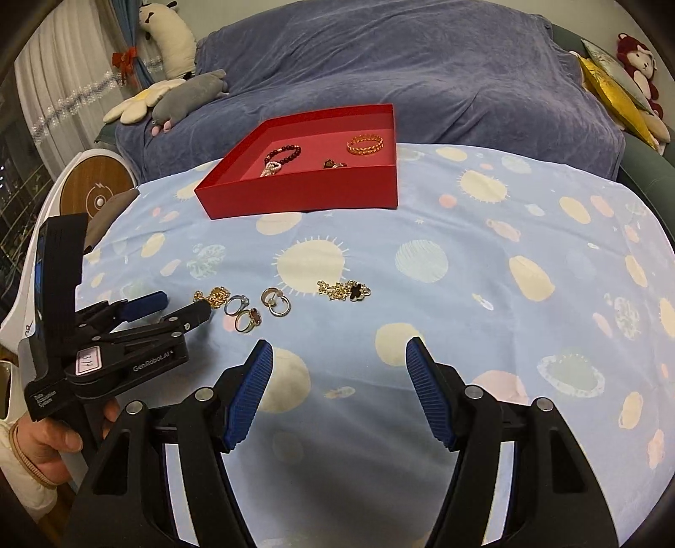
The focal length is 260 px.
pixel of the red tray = column 303, row 198
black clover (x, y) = column 346, row 290
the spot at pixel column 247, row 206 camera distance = 0.283 m.
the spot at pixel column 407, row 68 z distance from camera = 0.757 m.
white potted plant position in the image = White potted plant not visible.
